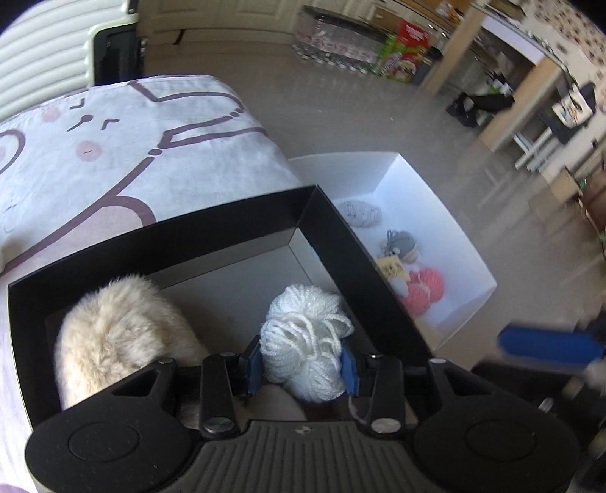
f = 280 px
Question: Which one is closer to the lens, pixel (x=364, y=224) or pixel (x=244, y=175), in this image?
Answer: pixel (x=244, y=175)

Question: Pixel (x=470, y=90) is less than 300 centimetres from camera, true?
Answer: yes

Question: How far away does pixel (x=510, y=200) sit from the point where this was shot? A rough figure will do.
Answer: 96 centimetres

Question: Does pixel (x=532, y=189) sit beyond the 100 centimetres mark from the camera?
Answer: yes

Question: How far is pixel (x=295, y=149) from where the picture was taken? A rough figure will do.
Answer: 59 centimetres

